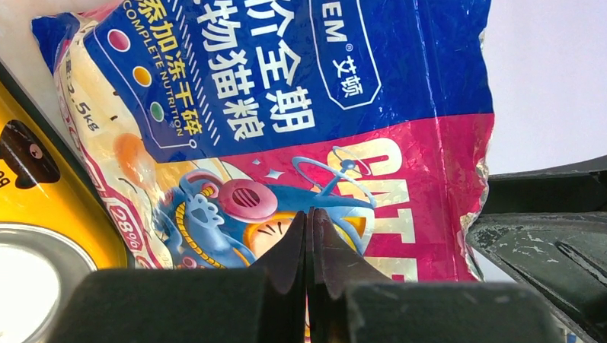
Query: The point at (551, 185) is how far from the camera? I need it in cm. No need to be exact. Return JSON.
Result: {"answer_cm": 16}
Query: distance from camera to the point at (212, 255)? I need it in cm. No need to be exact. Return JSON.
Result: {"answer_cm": 20}
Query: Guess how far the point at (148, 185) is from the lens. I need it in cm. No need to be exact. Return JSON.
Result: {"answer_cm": 21}
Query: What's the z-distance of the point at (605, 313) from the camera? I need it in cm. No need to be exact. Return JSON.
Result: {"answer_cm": 13}
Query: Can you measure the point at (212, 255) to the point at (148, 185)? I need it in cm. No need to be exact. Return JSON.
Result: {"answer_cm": 6}
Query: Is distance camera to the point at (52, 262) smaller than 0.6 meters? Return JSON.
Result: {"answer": true}
